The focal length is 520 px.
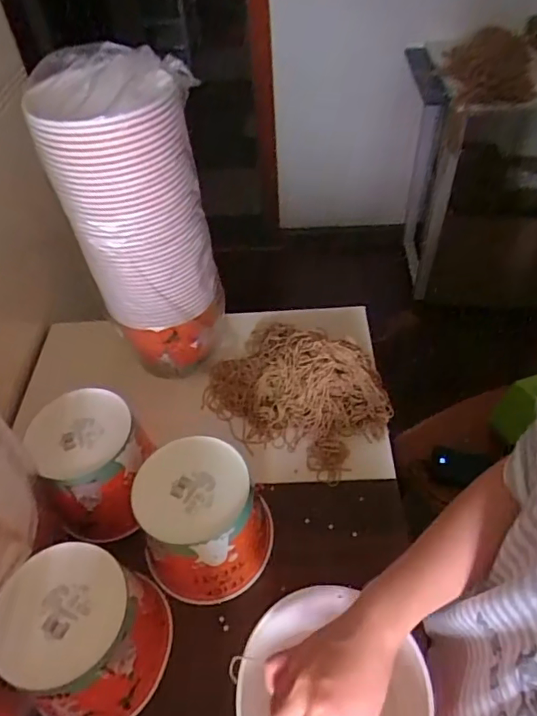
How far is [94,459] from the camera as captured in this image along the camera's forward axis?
624 mm

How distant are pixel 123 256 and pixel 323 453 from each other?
385 millimetres

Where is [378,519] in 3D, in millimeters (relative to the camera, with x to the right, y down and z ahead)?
(145, 212, 681)

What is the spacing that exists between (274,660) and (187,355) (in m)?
0.486

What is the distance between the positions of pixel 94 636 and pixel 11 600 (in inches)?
3.68

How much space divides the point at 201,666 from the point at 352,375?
427mm

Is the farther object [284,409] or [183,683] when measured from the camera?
[284,409]

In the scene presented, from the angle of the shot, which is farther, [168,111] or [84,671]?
[168,111]

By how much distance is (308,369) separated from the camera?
0.780 m

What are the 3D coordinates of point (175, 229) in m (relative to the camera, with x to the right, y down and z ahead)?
(-0.122, -0.169, 0.679)

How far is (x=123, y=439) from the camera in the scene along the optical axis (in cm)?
63.5

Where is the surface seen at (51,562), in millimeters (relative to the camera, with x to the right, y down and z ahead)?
(-222, 209, 531)

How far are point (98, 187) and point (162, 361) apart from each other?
0.305 metres

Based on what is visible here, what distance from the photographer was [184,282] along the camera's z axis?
725mm

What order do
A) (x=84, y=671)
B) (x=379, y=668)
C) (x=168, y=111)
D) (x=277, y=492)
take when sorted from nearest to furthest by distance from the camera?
(x=379, y=668), (x=84, y=671), (x=168, y=111), (x=277, y=492)

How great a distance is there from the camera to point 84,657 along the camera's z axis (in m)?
0.469

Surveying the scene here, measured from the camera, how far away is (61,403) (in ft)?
2.164

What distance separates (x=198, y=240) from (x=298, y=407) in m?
0.278

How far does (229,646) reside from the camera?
0.598 metres

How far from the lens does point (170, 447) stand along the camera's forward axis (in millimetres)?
605

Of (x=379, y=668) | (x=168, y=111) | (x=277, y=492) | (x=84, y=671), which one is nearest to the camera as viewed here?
(x=379, y=668)

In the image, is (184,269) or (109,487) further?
(184,269)

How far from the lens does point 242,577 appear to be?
0.618 metres
